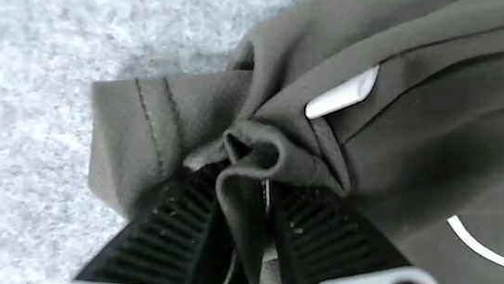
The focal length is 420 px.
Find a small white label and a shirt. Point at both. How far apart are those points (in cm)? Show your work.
Small white label: at (343, 93), depth: about 11.7 cm
Shirt: at (431, 95), depth: about 12.7 cm
Gap in the image plane: about 2.8 cm
Depth gap = 12.7 - 11.7 = 1.0 cm
Total distance = sqrt(gap in the image plane^2 + depth gap^2) = sqrt(2.8^2 + 1.0^2) = 3.0 cm
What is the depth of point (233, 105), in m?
0.12
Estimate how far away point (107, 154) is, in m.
0.12
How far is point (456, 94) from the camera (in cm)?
12.7
